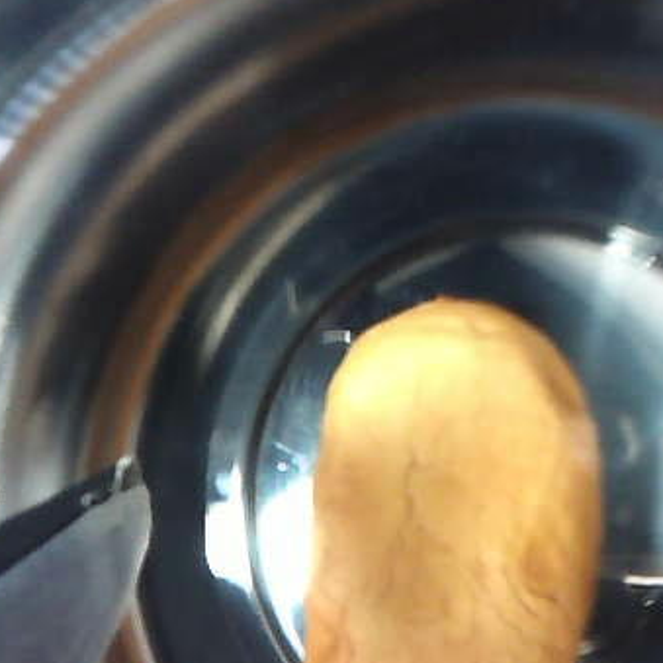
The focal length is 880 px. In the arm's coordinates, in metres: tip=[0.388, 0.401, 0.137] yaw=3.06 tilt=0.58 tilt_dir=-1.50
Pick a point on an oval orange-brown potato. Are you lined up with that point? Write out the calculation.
Oval orange-brown potato: at (448, 523)
Spot straight below the gripper: (458, 484)
Error right in the image ≈ 0.000 m
Error up in the image ≈ -0.005 m
Image right, in the arm's axes = (cos(yaw), sin(yaw)) = (cos(3.06), sin(3.06)) = (-0.997, 0.082)
Image up, in the arm's axes = (-sin(yaw), cos(yaw)) = (-0.082, -0.997)
Move = error right × image right + error up × image up = 0.000 × (-0.997, 0.082) + (-0.005) × (-0.082, -0.997) = (0.000, 0.005) m
New position = tip + move = (0.388, 0.401) + (0.000, 0.005) = (0.388, 0.406) m
Length of the move = √(0.000² + 0.005²) = 0.005 m
Lined up (within 0.02 m)? 0.005 < 0.02, so yes
